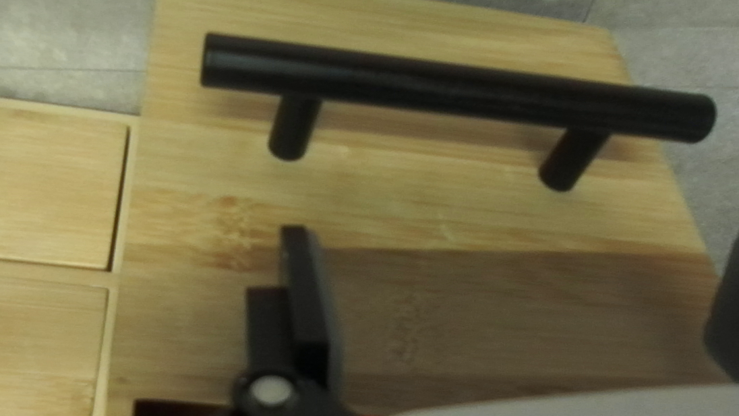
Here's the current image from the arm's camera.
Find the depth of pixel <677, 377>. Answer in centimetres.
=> I'd say 16.5cm.
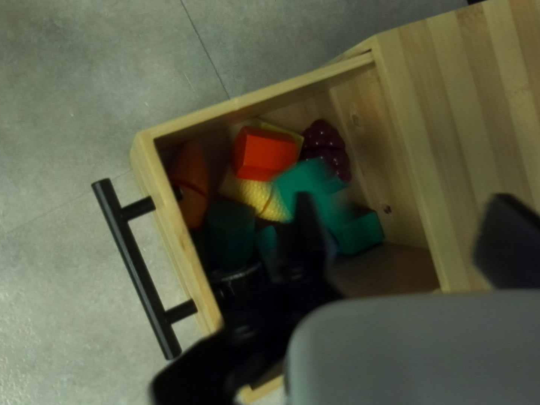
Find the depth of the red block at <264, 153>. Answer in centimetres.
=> I'd say 29.6cm.
